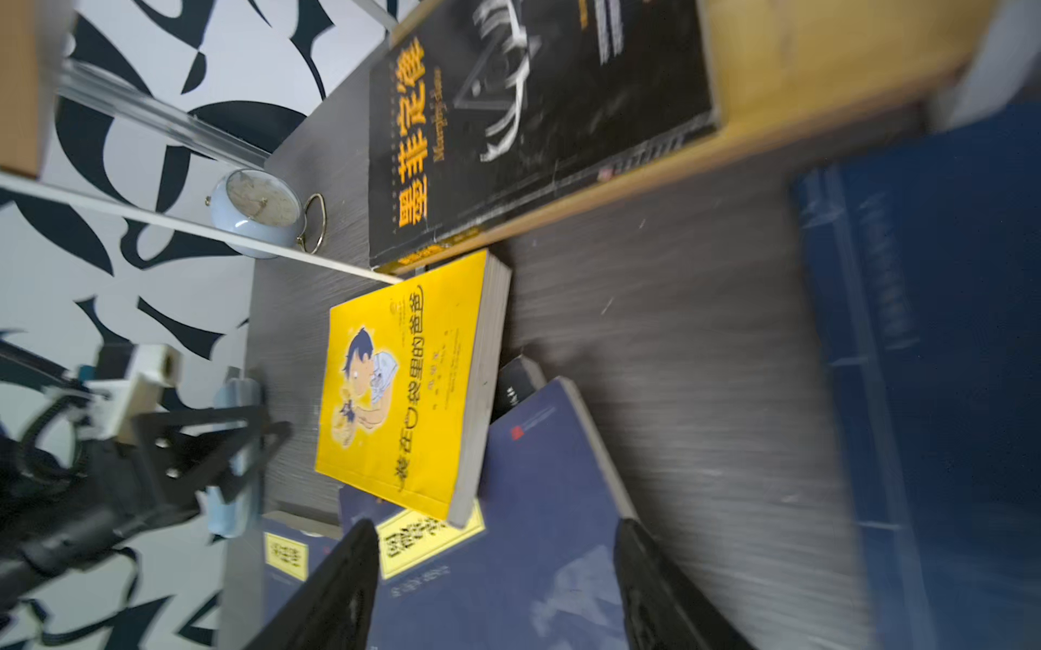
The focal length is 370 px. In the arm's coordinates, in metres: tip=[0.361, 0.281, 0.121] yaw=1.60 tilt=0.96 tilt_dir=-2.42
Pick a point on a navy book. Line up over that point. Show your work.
Navy book: pixel (507, 583)
Where the gripper would land: (648, 479)
Gap right in the image: about -0.060 m
Gap up in the image: about -0.047 m
Image right, in the arm's axes = (cos(yaw), sin(yaw)) = (cos(1.60), sin(1.60)) = (-0.029, 1.000)
Image up, in the arm's axes = (-sin(yaw), cos(yaw)) = (-1.000, -0.029)
Move = gap right * image right + gap up * image up = -0.060 * (-0.029, 1.000) + (-0.047) * (-1.000, -0.029) = (0.049, -0.059) m
New position = tip + move = (0.361, 0.281) + (0.049, -0.059) = (0.410, 0.222) m
Distance to move = sqrt(0.049^2 + (-0.059)^2) = 0.077 m
Lined up before the move (within 0.02 m)? 0.077 >= 0.02, so no
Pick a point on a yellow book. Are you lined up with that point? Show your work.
Yellow book: pixel (413, 337)
Where the gripper would land: (648, 479)
Gap right in the image: about -0.151 m
Gap up in the image: about 0.080 m
Image right, in the arm's axes = (cos(yaw), sin(yaw)) = (cos(1.60), sin(1.60)) = (-0.029, 1.000)
Image up, in the arm's axes = (-sin(yaw), cos(yaw)) = (-1.000, -0.029)
Move = gap right * image right + gap up * image up = -0.151 * (-0.029, 1.000) + 0.080 * (-1.000, -0.029) = (-0.076, -0.153) m
New position = tip + move = (0.361, 0.281) + (-0.076, -0.153) = (0.285, 0.128) m
Distance to move = sqrt((-0.076)^2 + (-0.153)^2) = 0.171 m
Lined up (within 0.02 m)? 0.171 >= 0.02, so no
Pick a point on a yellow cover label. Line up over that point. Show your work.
Yellow cover label: pixel (413, 535)
Where the gripper would land: (648, 479)
Gap right in the image: about -0.125 m
Gap up in the image: about -0.037 m
Image right, in the arm's axes = (cos(yaw), sin(yaw)) = (cos(1.60), sin(1.60)) = (-0.029, 1.000)
Image up, in the arm's axes = (-sin(yaw), cos(yaw)) = (-1.000, -0.029)
Move = gap right * image right + gap up * image up = -0.125 * (-0.029, 1.000) + (-0.037) * (-1.000, -0.029) = (0.041, -0.124) m
New position = tip + move = (0.361, 0.281) + (0.041, -0.124) = (0.402, 0.157) m
Distance to move = sqrt(0.041^2 + (-0.124)^2) = 0.131 m
Lined up before the move (within 0.02 m)? 0.131 >= 0.02, so no
